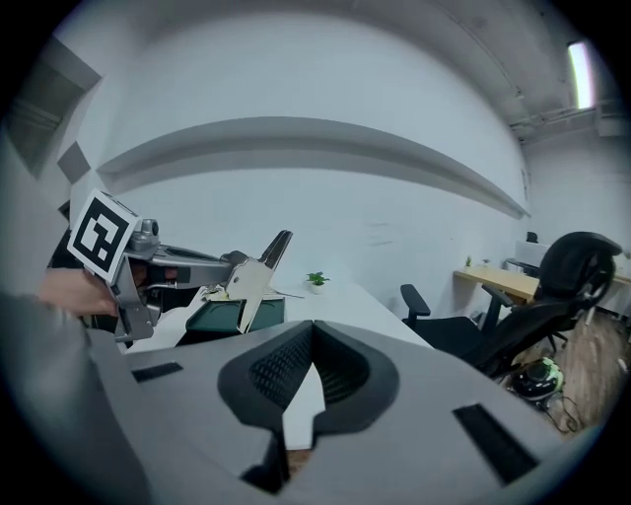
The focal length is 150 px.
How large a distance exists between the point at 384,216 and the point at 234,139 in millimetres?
834

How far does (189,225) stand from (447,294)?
171.6 centimetres

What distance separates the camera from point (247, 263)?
188mm

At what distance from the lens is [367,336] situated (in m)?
0.08

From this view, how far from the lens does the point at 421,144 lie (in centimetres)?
55.7

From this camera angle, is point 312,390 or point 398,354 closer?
point 398,354

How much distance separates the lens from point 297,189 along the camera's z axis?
2.118 ft

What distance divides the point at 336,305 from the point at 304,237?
33.2 cm

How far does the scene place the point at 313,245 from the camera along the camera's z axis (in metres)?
0.69

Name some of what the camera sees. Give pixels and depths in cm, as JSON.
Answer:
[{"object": "container", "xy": [228, 317], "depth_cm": 33.4}]

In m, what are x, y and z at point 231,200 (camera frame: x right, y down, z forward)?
(-0.387, -0.227, 0.601)

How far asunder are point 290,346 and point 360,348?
41 millimetres

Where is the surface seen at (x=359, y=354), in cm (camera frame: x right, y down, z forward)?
(2.1, 5.2, 6.4)

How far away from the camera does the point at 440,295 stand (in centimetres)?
90.2

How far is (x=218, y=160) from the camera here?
0.56 m

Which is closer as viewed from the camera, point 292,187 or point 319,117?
point 319,117

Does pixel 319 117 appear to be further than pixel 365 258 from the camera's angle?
No

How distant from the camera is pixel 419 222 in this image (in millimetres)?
781
